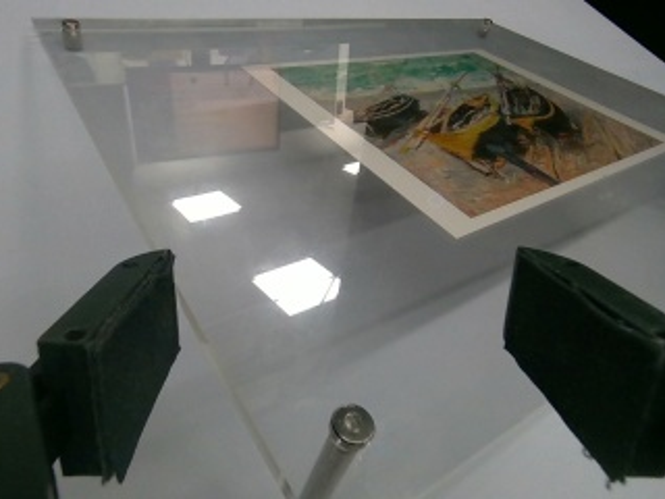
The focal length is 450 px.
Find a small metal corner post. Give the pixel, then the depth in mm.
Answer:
(341, 441), 68 mm

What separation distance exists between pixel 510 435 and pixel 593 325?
108mm

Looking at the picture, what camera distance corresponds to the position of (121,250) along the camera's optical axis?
156 millimetres

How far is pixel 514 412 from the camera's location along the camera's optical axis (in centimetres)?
17.5

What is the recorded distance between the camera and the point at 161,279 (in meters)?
0.083

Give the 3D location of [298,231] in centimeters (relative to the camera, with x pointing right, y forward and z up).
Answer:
(-1.5, 19.1, 0.7)

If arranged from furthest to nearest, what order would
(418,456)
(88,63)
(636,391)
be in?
(88,63), (418,456), (636,391)

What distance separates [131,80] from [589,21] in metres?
0.497

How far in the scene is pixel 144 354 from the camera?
0.076m

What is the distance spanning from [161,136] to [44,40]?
0.264 feet

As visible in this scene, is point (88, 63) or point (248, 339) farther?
point (88, 63)

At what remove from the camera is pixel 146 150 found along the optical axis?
7.39 inches

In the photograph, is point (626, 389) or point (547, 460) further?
point (547, 460)

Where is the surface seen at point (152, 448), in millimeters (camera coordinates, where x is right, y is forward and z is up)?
(-51, 124, -57)

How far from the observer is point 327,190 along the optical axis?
0.212 meters

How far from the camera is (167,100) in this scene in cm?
21.1

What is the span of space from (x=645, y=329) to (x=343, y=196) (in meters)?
0.153

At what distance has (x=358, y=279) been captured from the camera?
7.36 inches
